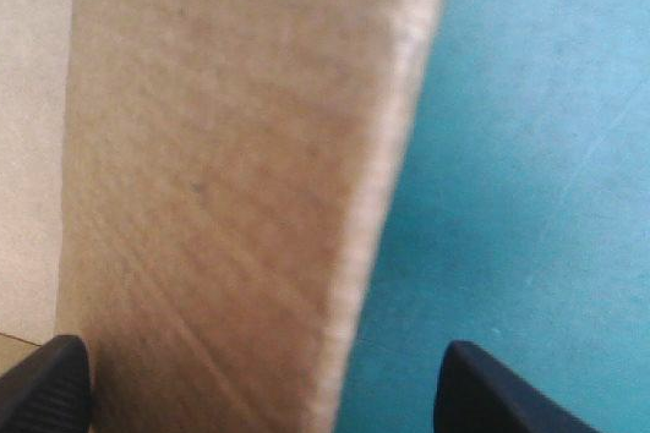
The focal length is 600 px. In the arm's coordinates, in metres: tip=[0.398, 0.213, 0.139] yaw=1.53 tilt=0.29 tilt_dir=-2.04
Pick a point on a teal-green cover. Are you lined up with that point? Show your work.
Teal-green cover: pixel (528, 141)
Going straight down, the gripper lands at: (263, 380)
Gap right in the image ≈ 0.052 m
Gap up in the image ≈ 0.045 m
Image right, in the arm's axes = (cos(yaw), sin(yaw)) = (cos(1.53), sin(1.53)) = (0.041, 0.999)
Image up, in the arm's axes = (-sin(yaw), cos(yaw)) = (-0.999, 0.041)
Move = gap right * image right + gap up * image up = 0.052 * (0.041, 0.999) + 0.045 * (-0.999, 0.041) = (-0.043, 0.054) m
Target = tip + move = (0.398, 0.213) + (-0.043, 0.054) = (0.355, 0.267) m
Length of the move = sqrt((-0.043)^2 + 0.054^2) = 0.069 m
Lined up (within 0.02 m)? 0.069 >= 0.02, so no
